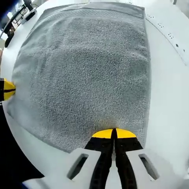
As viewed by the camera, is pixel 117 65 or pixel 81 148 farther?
pixel 117 65

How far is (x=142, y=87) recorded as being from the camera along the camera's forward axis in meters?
0.110

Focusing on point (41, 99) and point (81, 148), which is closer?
point (81, 148)

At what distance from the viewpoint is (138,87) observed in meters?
0.110

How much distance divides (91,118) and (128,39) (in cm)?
14.8

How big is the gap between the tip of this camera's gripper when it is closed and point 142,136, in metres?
0.045

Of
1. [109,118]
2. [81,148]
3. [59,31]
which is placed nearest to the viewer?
[81,148]

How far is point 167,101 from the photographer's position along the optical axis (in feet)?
0.353

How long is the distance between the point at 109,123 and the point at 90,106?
0.037 metres

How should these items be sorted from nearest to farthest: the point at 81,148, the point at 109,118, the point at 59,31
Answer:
the point at 81,148 → the point at 109,118 → the point at 59,31

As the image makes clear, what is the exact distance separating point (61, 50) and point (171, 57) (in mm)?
228

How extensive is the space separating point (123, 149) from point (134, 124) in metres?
0.059

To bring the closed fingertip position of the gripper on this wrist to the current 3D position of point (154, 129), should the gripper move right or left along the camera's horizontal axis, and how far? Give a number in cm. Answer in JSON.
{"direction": "right", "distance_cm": 6.3}

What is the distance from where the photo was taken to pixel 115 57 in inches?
4.54

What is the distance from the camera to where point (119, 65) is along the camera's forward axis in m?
0.114

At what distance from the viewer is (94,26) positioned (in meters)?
0.126

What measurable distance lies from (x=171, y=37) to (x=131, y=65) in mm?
179

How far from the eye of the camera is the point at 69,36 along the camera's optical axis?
13.1cm

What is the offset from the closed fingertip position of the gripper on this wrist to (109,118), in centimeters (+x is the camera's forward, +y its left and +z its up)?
(-1.2, 1.8, 1.7)

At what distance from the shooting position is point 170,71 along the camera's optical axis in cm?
10.8

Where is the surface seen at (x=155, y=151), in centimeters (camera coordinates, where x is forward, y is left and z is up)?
(10.4, -11.4, -12.0)

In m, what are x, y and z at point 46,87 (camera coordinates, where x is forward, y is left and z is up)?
(0.130, 0.087, 0.012)

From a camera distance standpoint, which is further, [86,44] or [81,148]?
[86,44]

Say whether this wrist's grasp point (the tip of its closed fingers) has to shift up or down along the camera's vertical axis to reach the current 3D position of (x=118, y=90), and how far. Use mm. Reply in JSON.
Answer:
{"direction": "up", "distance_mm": 57}

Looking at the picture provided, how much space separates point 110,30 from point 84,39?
2.05 inches

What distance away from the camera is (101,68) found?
117 millimetres

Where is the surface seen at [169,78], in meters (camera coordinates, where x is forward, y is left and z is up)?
(0.108, -0.141, 0.030)
